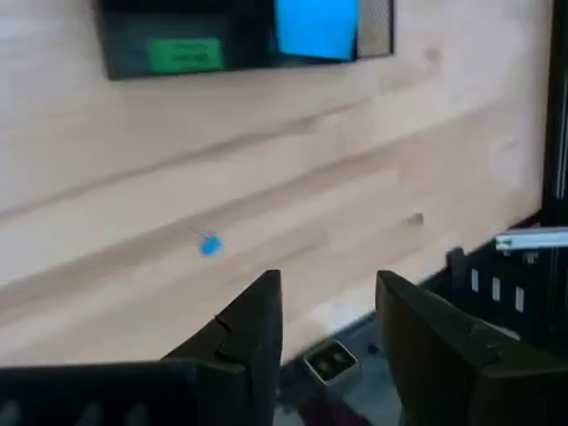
As viewed from the wrist camera, by how much is the green tag seen at <180, 55> above or below the gripper's line? Give it in millimeters.
70 up
Is the green tag seen at <180, 55> sitting left or right of the fingertips?
left
How far ahead of your fingertips is the green tag seen at <180, 55>, counting only the way the gripper faces? Give it in millimeters. Leave out the unit.
184
